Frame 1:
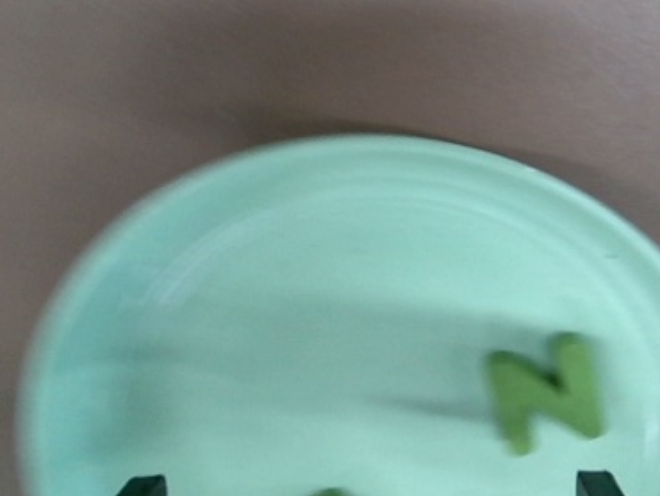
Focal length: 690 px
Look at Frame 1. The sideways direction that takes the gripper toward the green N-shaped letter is right.
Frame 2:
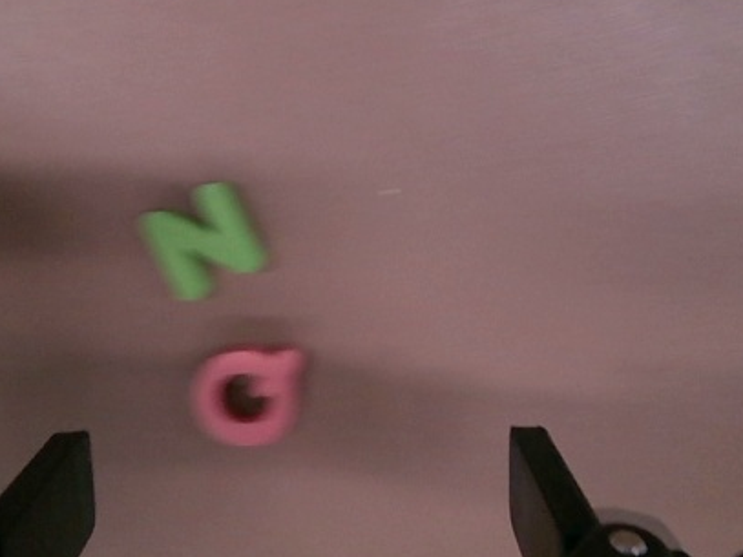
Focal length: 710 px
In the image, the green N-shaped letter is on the left.
